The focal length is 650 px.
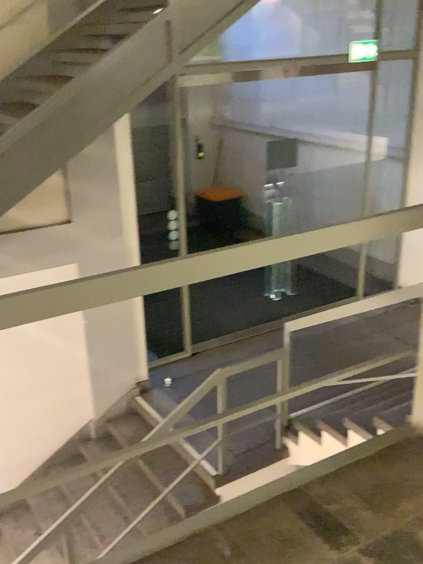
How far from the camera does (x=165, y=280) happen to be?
5.60ft

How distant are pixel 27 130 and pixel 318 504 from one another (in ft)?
8.30

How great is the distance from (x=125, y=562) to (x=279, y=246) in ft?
3.43

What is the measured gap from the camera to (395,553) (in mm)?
1947

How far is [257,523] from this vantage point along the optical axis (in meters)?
2.10

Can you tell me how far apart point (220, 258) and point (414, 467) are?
3.56 ft

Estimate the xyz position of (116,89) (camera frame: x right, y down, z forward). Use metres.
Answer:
(-0.55, -1.10, 3.76)

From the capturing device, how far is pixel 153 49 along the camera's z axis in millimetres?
3823

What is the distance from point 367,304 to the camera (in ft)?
13.6

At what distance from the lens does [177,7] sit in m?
3.86

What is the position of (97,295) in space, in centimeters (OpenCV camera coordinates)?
(-28, 3, 163)

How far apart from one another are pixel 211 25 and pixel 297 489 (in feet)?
9.34

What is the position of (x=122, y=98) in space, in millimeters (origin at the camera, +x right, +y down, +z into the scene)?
(-517, -1060, 3800)

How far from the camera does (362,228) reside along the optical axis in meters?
2.10

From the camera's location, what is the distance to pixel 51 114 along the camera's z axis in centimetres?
361

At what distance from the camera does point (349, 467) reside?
7.63 feet
